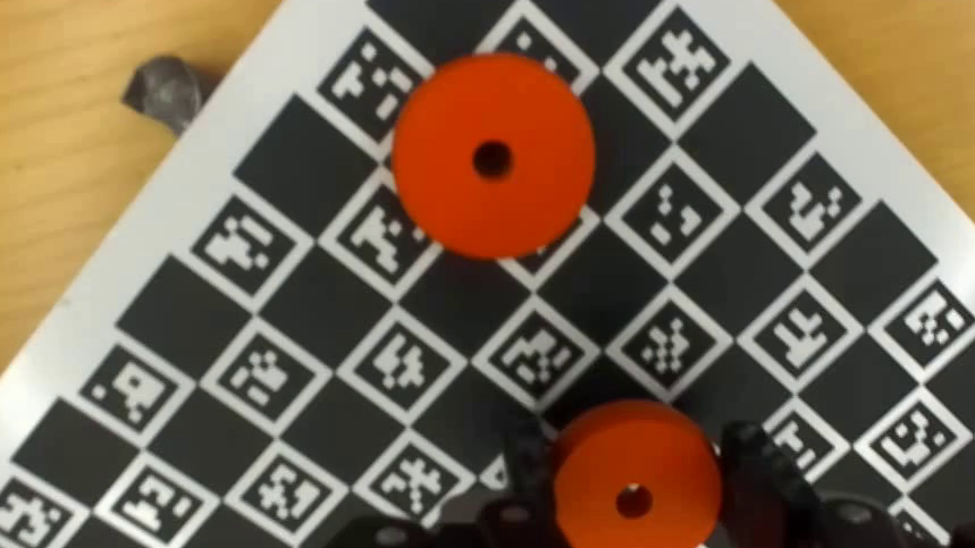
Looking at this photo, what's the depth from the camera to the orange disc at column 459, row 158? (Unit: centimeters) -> It's 14.8 centimeters away.
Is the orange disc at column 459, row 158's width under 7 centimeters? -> Yes.
